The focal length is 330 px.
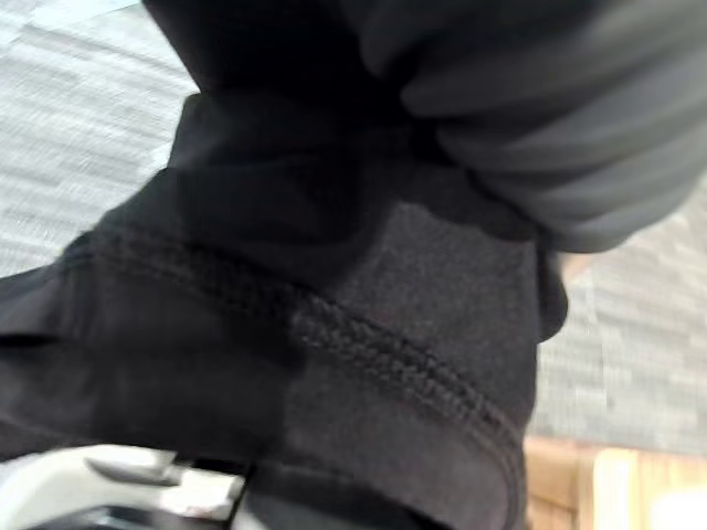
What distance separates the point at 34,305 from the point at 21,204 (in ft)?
2.241

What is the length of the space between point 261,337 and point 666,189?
90mm

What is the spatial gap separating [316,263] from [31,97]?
2.707ft

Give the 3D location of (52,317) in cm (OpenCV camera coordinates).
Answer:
(-5.9, 0.8, 6.4)

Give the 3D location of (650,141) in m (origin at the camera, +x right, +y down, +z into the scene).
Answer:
(0.053, -0.025, 0.061)

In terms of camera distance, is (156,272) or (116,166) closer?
(156,272)

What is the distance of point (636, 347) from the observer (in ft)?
2.960

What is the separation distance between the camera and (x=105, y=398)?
61 mm

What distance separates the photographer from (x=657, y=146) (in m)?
0.062

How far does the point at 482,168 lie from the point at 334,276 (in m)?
0.039

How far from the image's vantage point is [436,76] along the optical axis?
2.31 inches

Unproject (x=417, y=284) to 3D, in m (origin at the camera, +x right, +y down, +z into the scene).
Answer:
(0.012, 0.002, 0.071)

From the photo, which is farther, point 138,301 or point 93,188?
point 93,188

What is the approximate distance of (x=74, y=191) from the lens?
1.856ft

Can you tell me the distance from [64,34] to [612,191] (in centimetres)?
94.7

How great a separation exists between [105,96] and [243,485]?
2.672ft

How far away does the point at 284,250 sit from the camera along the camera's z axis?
2.69 inches

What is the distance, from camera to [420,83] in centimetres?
6.1

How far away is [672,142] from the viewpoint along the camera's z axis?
62 millimetres

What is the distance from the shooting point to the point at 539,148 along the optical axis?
6.3 cm

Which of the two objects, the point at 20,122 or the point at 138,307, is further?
the point at 20,122
